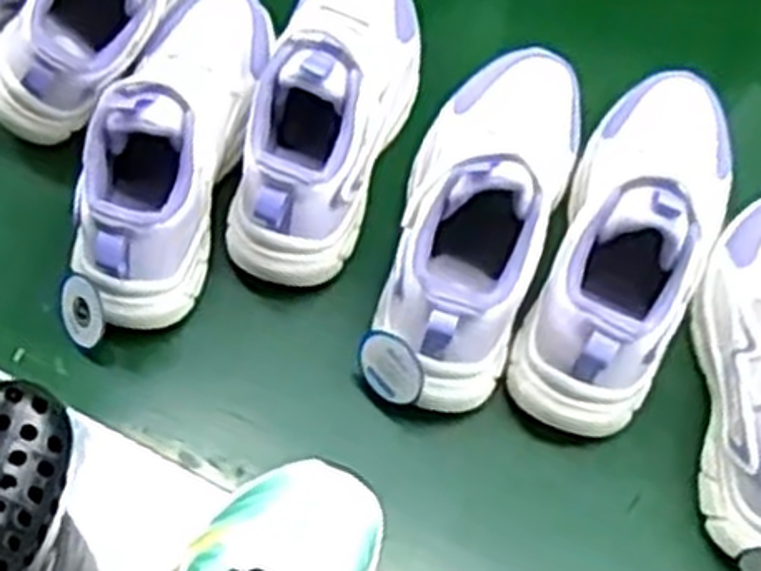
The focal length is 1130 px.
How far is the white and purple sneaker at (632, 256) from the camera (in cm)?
68.5
